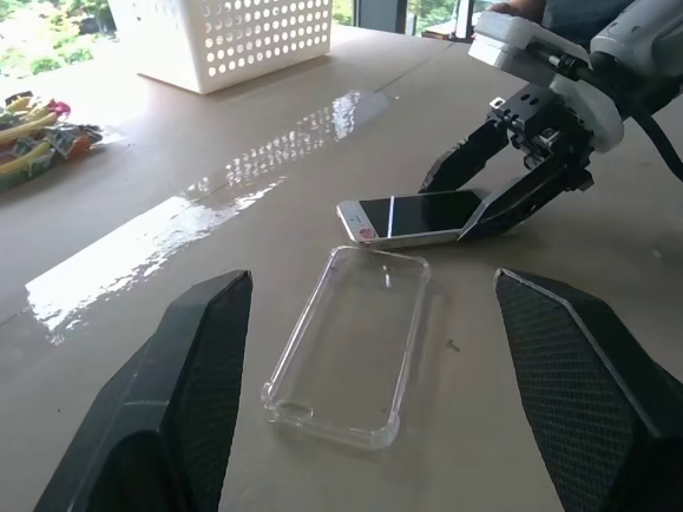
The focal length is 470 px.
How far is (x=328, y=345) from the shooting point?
0.232 m

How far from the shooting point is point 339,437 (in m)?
0.193

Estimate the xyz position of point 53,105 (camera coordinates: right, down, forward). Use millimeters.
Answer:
(-250, -131, 399)

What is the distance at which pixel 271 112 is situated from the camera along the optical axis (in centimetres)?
46.4

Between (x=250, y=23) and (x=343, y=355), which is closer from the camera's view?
(x=343, y=355)

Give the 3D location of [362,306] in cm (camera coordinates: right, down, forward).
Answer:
(1.2, 2.7, 25.4)

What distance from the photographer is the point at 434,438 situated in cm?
19.3

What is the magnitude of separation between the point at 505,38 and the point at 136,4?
1.330 ft

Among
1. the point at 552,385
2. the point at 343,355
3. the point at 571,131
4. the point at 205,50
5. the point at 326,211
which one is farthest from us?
the point at 205,50

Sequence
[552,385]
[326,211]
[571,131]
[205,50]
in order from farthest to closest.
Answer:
1. [205,50]
2. [326,211]
3. [571,131]
4. [552,385]

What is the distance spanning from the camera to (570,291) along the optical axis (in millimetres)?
82

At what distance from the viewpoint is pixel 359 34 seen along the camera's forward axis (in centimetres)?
70.6

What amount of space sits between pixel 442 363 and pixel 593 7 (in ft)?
3.175

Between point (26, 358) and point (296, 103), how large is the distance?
13.82 inches

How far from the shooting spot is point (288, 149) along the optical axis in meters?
0.401

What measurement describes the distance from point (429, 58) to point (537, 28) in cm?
38.9

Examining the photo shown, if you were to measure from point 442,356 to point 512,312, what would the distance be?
134 mm

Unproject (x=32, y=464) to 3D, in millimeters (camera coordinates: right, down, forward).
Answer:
(-123, 83, 181)

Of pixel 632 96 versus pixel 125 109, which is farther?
pixel 125 109

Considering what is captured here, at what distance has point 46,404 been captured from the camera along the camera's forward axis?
7.99 inches

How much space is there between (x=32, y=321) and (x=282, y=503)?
0.168m

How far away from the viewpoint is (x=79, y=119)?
448mm

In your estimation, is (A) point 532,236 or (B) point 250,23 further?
(B) point 250,23
